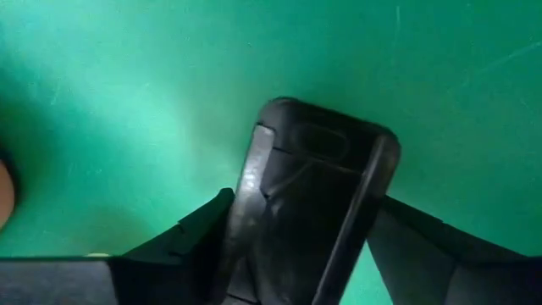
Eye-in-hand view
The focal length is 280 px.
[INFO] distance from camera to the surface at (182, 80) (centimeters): 14
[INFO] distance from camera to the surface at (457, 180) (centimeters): 14
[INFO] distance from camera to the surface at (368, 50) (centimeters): 13
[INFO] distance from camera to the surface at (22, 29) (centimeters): 15
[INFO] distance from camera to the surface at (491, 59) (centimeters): 13
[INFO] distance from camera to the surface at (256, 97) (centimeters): 14
